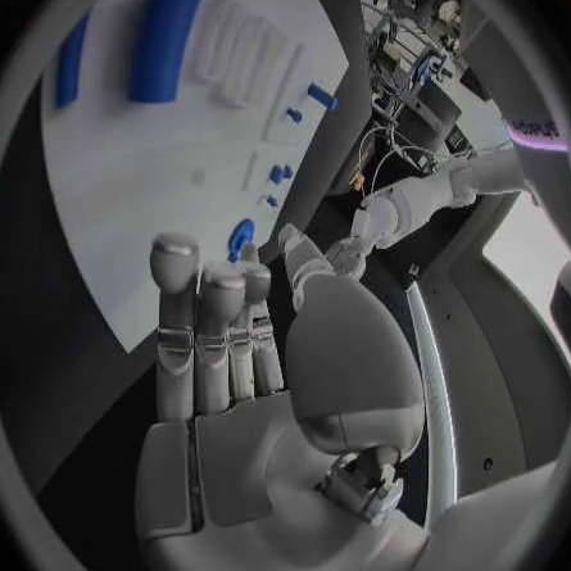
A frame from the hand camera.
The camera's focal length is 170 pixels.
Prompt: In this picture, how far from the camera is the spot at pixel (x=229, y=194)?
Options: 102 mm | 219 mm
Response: 219 mm

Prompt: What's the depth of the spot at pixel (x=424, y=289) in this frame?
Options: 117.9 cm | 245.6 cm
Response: 245.6 cm

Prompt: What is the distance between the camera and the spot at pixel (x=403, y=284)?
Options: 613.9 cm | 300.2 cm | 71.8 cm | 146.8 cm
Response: 300.2 cm

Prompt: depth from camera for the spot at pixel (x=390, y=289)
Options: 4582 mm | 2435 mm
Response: 2435 mm

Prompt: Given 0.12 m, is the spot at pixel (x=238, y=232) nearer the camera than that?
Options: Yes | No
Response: No

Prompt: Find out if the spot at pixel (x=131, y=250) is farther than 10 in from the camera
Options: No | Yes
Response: No

